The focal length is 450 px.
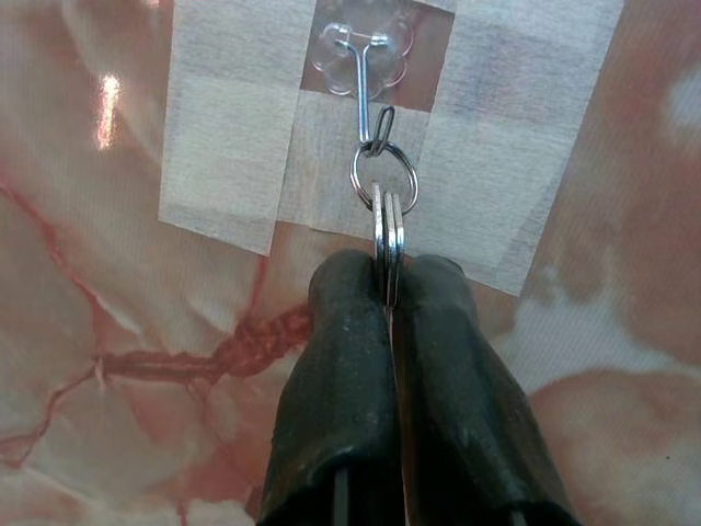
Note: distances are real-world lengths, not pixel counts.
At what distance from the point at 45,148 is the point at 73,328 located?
0.051 metres

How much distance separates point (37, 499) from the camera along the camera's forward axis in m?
0.160

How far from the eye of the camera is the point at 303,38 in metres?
0.094

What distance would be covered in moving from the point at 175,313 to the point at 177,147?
0.148 feet

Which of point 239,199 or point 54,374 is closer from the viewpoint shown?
point 239,199

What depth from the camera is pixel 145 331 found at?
0.412 feet

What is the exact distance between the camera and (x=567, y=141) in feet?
0.305

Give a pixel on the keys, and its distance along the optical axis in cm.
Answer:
(387, 236), 10.4 cm

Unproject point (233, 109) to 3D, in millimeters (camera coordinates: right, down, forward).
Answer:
(-26, -34, 100)

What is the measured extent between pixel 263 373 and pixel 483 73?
9.3 centimetres

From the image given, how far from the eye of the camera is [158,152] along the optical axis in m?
0.106

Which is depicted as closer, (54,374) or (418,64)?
(418,64)

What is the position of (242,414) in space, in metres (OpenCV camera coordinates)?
(-0.032, 0.045, 0.132)

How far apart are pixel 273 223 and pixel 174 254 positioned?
29 millimetres

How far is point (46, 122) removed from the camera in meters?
0.107

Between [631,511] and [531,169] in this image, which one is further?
[631,511]

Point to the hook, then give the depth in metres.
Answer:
(366, 82), 0.095 metres

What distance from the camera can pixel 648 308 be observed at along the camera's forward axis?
102mm

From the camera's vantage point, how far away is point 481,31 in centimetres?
8.9
